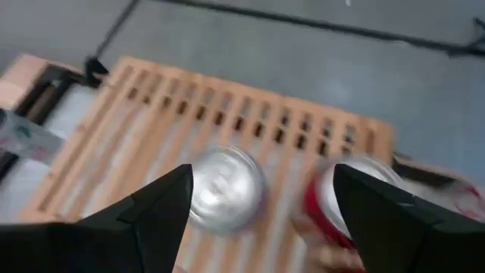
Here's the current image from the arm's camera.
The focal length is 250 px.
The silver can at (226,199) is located 2.5 inches from the end effector's fingertips.
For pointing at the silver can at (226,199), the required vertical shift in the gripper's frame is down.
